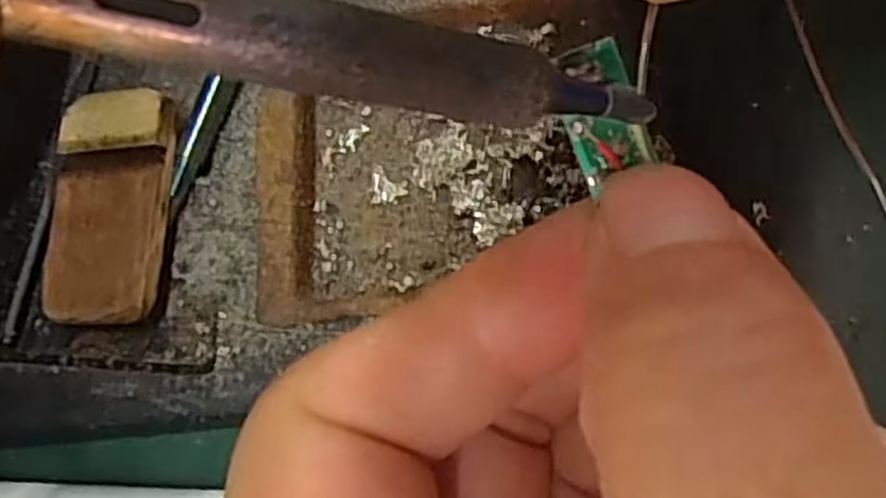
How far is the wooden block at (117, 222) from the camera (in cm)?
16.3
